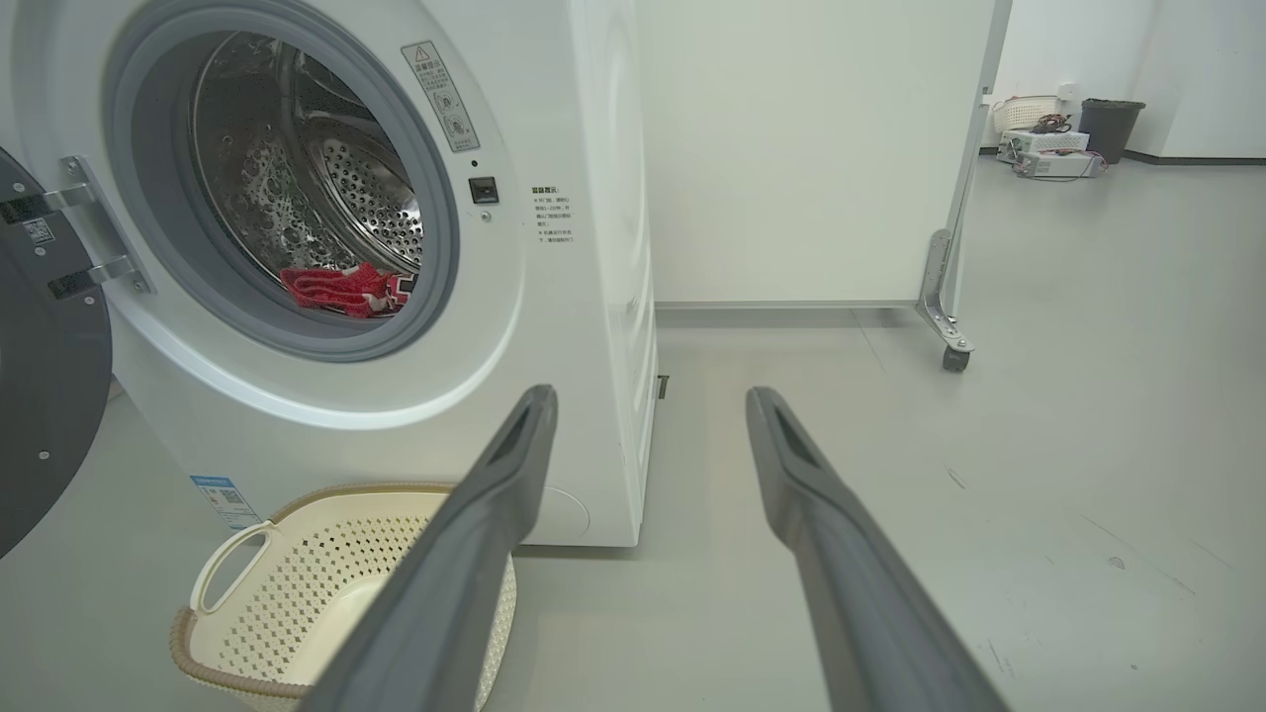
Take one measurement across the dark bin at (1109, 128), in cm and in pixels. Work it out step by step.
Physical size ≈ 22.6 cm
Opposite edges: (1081, 115), (1129, 137)
Apparent size = √((1129 - 1081)² + (137 - 115)²) = 53 px
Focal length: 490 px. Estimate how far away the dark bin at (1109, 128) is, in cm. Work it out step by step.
Distance = focal length · physical size / apparent size = 490 · 22.6 / 53 = 208.9 cm
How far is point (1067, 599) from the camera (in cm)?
52.1
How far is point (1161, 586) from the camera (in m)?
0.518
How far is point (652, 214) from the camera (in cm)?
95.1
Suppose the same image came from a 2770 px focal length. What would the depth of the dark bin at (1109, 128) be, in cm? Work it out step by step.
Distance = focal length · physical size / apparent size = 2770 · 22.6 / 53 = 1181.2 cm
